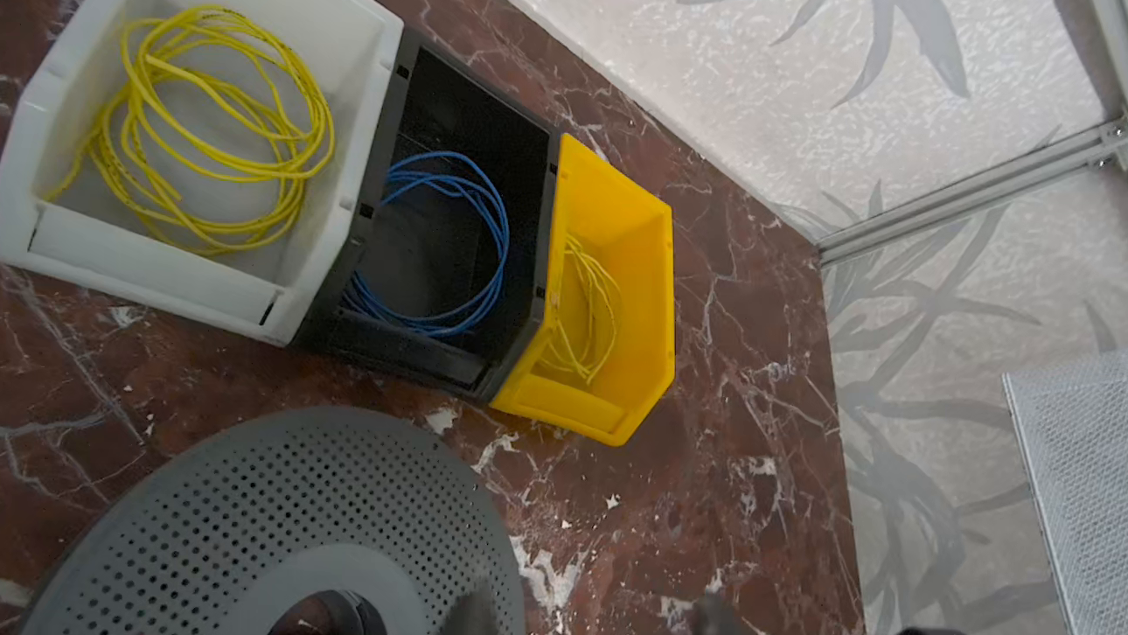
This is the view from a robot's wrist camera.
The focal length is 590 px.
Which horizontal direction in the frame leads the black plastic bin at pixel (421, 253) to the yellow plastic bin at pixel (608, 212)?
right
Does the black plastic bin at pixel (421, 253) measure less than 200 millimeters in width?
yes
